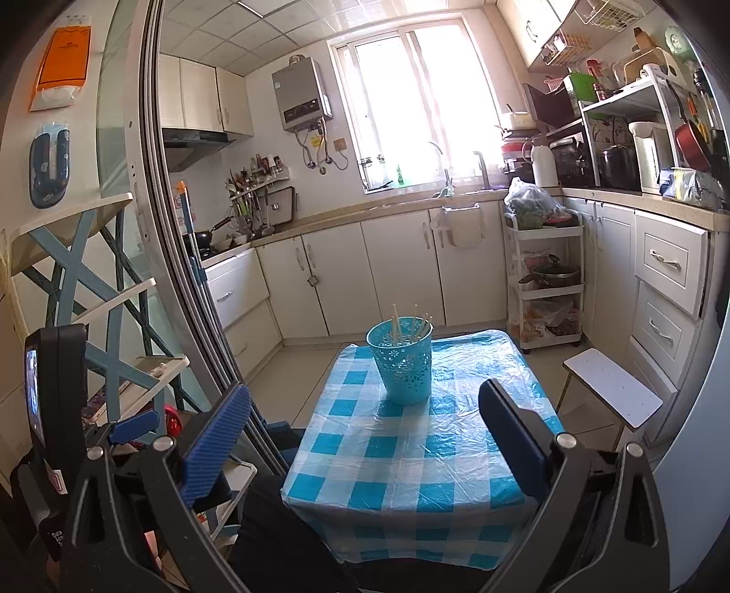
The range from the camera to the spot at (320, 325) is 71 in.
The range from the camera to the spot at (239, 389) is 4 in.
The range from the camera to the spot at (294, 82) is 59 in.
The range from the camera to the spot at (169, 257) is 19 in.
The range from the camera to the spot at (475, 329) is 61 in.
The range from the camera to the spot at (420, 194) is 71 in.
